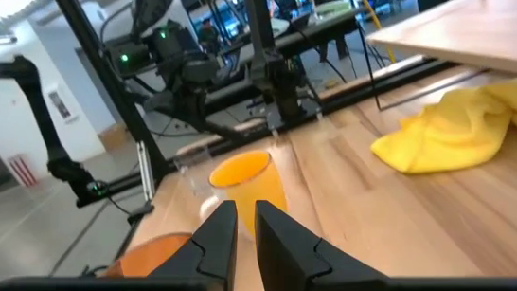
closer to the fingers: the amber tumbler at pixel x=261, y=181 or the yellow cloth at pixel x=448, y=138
amber tumbler
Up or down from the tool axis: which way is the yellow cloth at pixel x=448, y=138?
down
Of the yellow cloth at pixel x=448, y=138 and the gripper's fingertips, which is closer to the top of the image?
the yellow cloth at pixel x=448, y=138
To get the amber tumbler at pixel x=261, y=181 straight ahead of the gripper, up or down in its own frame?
down
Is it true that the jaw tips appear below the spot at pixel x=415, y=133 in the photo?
yes
